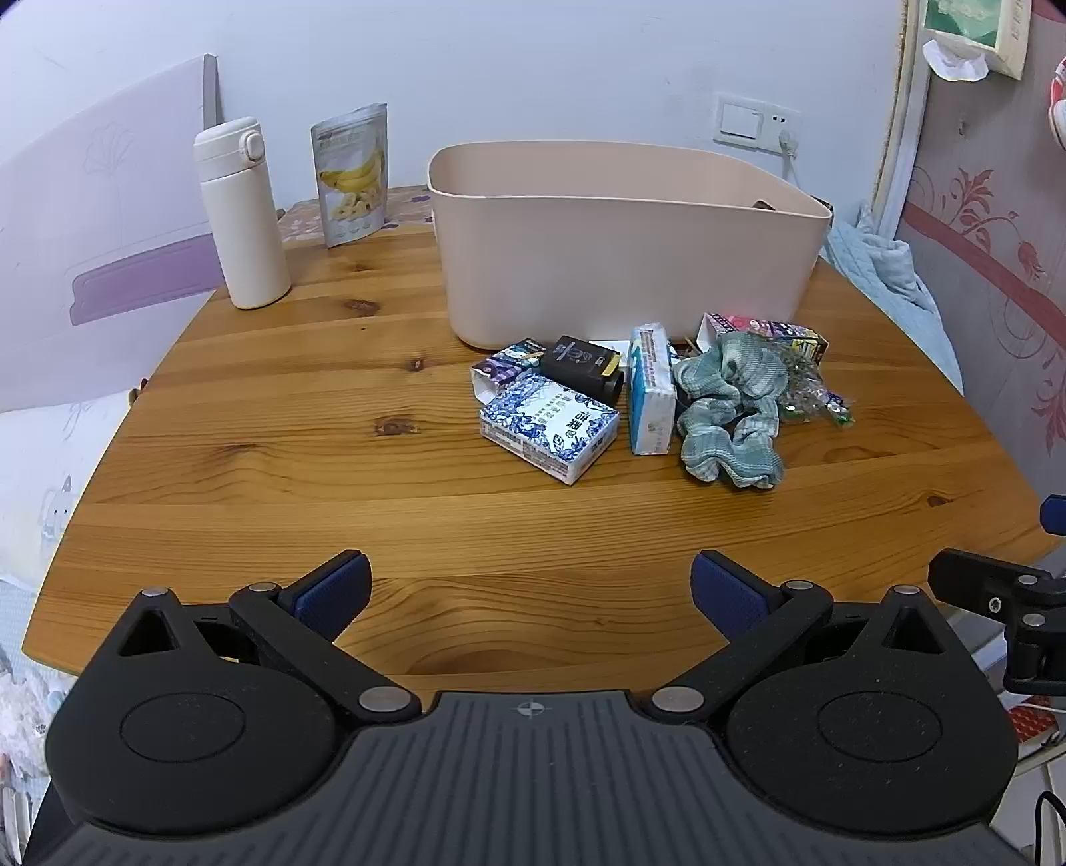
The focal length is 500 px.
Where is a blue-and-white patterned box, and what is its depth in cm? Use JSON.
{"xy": [557, 428], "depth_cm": 26.5}
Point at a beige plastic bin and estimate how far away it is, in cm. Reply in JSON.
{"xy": [579, 238], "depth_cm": 27.9}
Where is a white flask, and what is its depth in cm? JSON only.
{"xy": [227, 151], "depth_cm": 30.7}
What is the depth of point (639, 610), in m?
0.212
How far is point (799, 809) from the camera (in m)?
0.036
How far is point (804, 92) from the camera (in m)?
0.609
